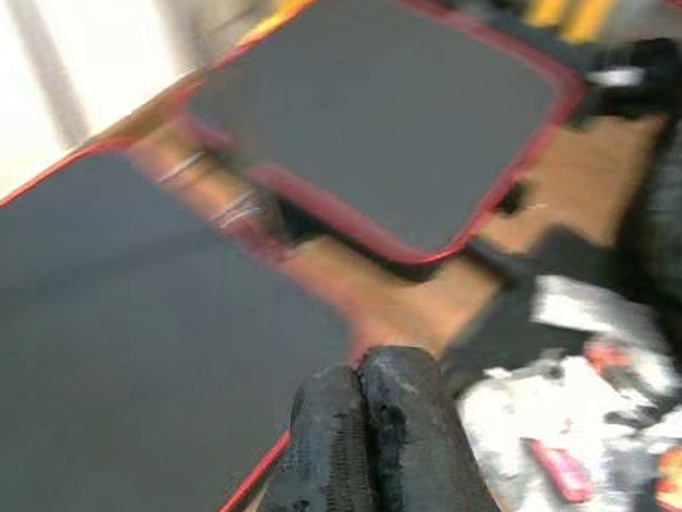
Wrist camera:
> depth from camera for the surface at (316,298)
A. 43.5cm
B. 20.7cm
A
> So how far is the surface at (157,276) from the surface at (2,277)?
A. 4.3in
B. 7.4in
A
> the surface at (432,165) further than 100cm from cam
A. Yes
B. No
B
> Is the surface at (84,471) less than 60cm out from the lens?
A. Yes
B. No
A
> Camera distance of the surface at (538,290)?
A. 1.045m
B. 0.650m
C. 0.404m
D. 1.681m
A
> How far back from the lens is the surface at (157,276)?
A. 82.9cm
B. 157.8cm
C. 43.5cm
C
